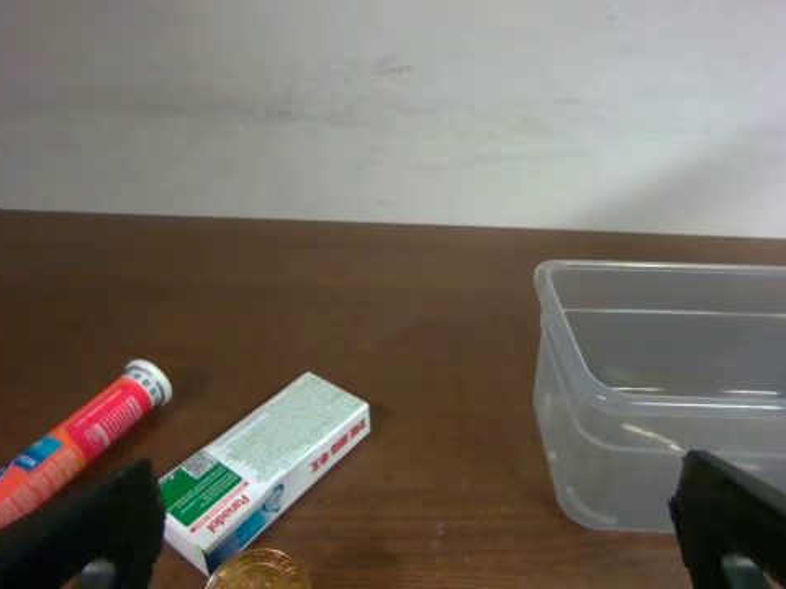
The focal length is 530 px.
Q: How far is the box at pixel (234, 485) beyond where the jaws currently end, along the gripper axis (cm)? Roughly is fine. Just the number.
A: 13
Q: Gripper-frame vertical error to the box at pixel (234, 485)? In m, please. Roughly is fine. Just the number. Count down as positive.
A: 0.13
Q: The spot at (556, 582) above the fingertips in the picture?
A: no
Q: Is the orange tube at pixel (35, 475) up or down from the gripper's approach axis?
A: down
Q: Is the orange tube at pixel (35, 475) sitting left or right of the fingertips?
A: left
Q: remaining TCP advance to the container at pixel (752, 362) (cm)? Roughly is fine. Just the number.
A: 24
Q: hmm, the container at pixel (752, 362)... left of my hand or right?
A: right
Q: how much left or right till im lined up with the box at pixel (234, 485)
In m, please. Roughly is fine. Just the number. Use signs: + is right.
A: -0.10
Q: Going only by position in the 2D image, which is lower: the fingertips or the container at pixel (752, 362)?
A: the fingertips
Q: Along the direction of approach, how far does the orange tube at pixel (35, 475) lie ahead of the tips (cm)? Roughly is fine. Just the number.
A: 13
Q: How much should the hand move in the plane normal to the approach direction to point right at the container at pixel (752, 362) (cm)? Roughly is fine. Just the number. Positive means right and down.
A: (23, 13)
